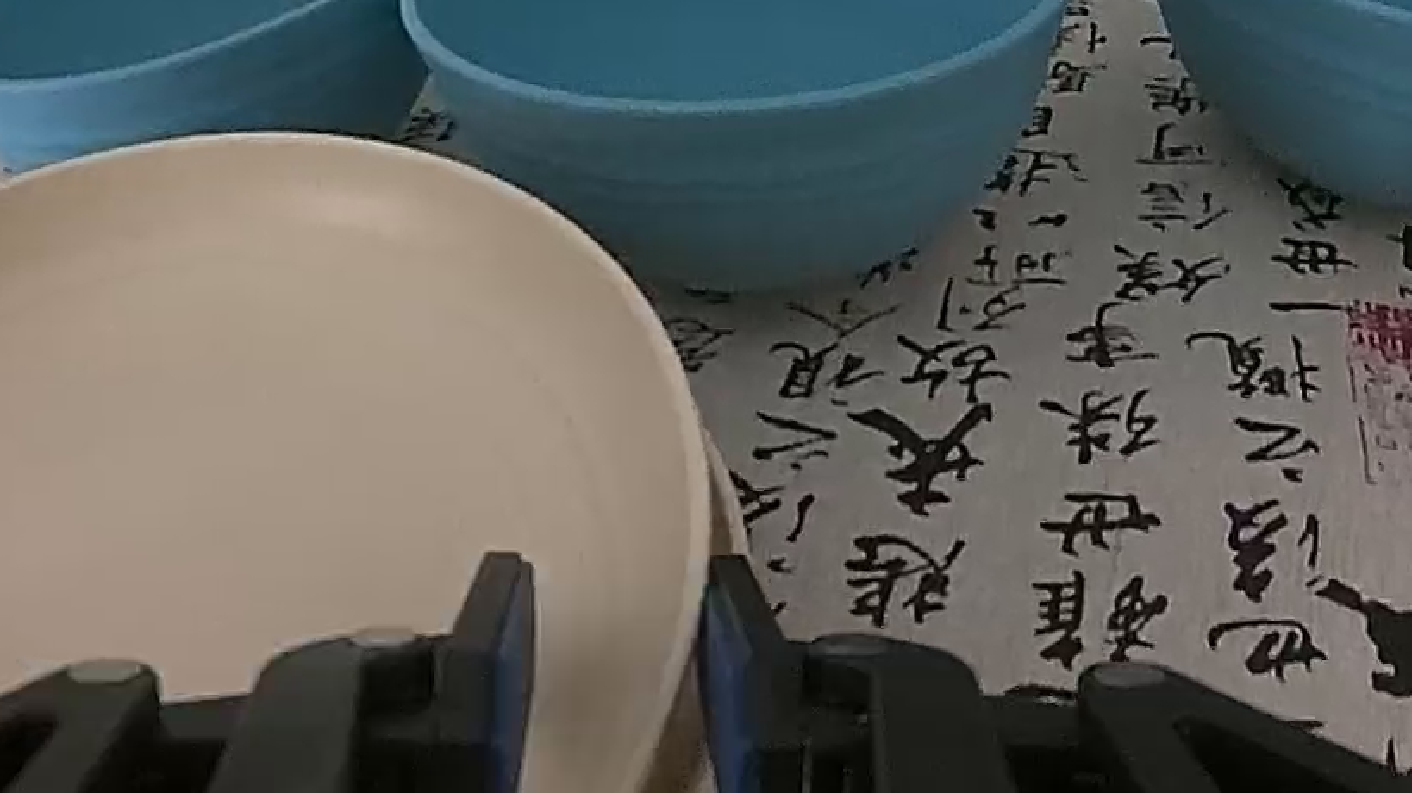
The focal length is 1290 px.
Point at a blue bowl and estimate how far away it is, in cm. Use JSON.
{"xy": [754, 54], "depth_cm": 35.7}
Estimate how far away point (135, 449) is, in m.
0.219
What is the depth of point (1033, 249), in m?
0.303
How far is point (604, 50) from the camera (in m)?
0.346
